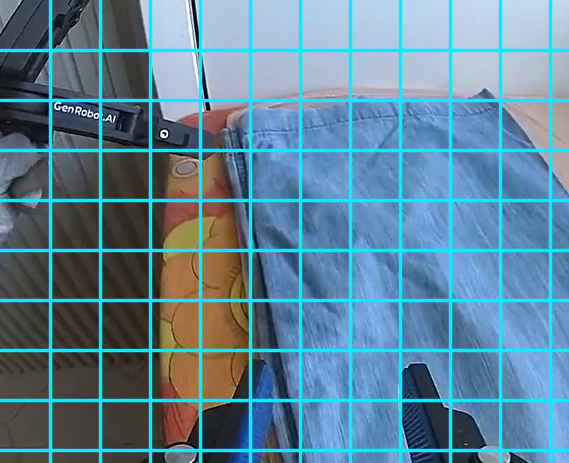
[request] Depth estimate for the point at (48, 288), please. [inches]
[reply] 29.7 inches.
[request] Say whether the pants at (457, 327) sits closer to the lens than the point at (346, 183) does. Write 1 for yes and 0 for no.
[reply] 1
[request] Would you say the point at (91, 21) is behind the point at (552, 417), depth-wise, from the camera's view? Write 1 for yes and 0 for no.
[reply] 1
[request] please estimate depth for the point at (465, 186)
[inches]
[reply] 11.3 inches.
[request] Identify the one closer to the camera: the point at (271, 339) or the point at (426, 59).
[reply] The point at (271, 339).
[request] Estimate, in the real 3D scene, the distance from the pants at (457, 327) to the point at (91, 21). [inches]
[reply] 18.9 inches.
